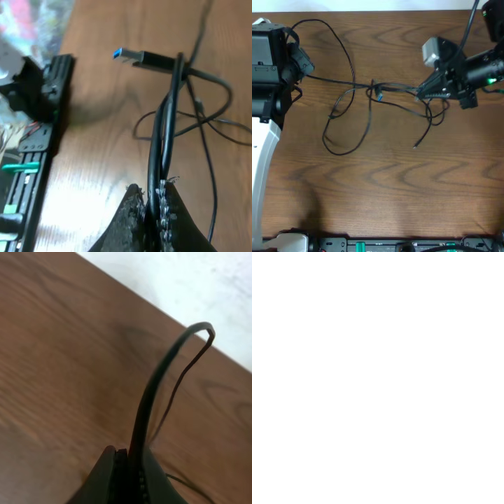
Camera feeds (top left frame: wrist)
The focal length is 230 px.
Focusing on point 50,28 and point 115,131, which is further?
point 50,28

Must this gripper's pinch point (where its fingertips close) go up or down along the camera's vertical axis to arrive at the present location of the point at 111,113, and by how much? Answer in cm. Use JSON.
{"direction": "up", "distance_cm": 6.5}

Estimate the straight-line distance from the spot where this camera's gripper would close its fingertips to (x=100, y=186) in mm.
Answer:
382

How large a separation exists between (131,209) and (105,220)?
380 mm

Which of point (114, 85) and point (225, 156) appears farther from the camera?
point (114, 85)

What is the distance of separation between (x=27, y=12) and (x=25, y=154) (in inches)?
28.68

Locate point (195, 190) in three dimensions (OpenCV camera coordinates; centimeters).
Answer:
(12.9, 11.9, 41.2)

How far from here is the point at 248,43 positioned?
1.834 ft

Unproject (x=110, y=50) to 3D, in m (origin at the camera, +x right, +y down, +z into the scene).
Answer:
(-0.044, -0.221, 0.665)

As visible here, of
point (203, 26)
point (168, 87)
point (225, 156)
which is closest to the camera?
point (225, 156)

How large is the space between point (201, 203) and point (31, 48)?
1.082 metres

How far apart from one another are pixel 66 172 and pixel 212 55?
1.489 ft

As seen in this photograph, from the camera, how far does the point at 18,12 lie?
0.986 m

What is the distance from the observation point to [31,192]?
1.546ft

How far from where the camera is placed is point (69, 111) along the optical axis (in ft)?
1.907

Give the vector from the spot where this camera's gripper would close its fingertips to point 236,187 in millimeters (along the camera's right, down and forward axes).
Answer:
(192, 79, 301)

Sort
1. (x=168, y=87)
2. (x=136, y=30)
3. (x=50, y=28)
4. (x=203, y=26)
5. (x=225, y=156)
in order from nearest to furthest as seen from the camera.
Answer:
1. (x=225, y=156)
2. (x=168, y=87)
3. (x=203, y=26)
4. (x=136, y=30)
5. (x=50, y=28)

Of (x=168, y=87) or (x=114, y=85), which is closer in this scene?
(x=168, y=87)

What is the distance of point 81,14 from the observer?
792mm

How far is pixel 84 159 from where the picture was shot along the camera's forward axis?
501 millimetres

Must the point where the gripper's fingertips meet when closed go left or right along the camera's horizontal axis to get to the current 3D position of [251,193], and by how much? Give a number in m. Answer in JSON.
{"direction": "right", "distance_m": 0.216}

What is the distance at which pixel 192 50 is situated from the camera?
0.591m

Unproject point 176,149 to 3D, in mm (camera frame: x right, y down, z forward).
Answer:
(106, 48, 462)

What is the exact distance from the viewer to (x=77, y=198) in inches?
18.15

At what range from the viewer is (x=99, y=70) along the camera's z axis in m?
0.632

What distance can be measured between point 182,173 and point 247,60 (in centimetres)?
33.3

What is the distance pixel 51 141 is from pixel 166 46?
0.388m
